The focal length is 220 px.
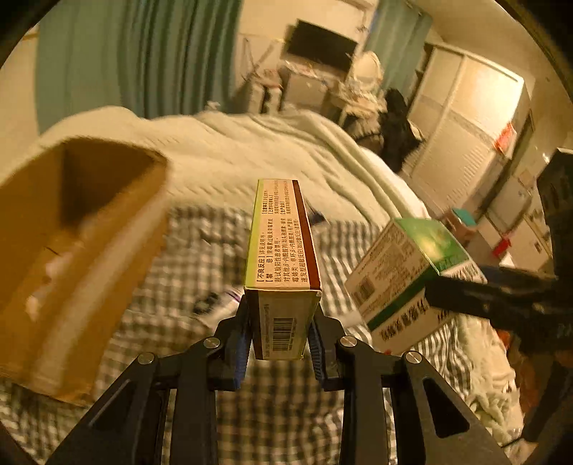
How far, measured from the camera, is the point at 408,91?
6.505 ft

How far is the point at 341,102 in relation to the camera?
182.0 cm

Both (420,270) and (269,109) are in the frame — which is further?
(269,109)

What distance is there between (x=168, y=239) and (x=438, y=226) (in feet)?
1.12

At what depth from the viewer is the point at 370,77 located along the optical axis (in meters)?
1.83

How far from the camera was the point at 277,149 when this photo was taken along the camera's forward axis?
1.768 ft

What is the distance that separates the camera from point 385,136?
1.49 m

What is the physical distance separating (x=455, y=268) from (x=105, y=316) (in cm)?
28.4

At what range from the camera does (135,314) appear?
0.22m

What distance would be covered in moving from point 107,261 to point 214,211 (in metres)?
0.21

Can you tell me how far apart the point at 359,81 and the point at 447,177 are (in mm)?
1450

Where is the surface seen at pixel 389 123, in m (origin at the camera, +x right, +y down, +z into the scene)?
(0.917, -0.999, 1.436)

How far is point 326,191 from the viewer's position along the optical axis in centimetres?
46.6

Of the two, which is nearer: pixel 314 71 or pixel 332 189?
pixel 332 189

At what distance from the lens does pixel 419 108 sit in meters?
1.95

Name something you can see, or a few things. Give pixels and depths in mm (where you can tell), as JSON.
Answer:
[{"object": "narrow yellow-and-brown medicine box", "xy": [281, 247], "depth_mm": 99}, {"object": "open brown carton", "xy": [82, 250]}, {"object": "checked cloth", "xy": [201, 258], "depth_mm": 292}]

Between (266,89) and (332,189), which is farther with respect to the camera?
(266,89)

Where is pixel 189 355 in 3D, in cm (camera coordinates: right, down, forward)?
(-3.2, 4.0, 6.9)
